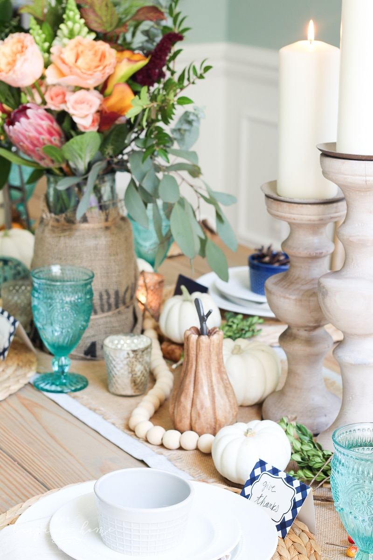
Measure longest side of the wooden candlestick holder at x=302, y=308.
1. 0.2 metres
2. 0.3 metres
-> 2.
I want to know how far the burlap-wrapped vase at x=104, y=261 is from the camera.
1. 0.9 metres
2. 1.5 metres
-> 2.
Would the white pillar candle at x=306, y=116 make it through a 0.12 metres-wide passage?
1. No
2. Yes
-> 2.
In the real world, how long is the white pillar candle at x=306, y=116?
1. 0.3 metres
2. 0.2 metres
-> 2.
